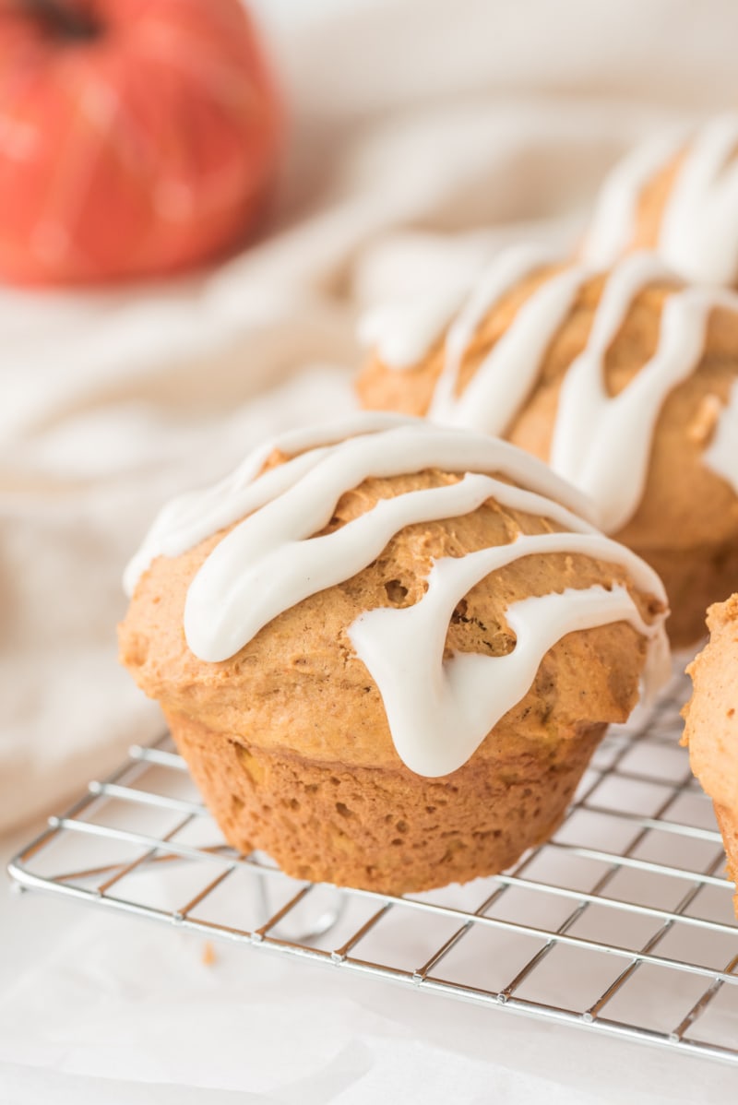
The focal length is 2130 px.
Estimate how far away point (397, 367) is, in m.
0.375
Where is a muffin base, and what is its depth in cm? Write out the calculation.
Position in the image: (386, 808)
Edge pixels: (208, 804), (563, 811)
Size in pixels = √((563 − 208)² + (811 − 804)²) = 355 px
True size ≈ 5.2 cm
Depth = focal length × true size ÷ size in pixels = 2130 × 5.2 ÷ 355 = 31.2 cm
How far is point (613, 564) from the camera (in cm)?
31.3
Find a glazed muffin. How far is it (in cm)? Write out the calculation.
Position in the image: (389, 650)
Edge pixels: (124, 636), (667, 663)
Size in pixels = √((667 − 124)² + (663 − 636)²) = 544 px
True size ≈ 7.7 cm
Depth = focal length × true size ÷ size in pixels = 2130 × 7.7 ÷ 544 = 30.1 cm
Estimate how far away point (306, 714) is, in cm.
29.3
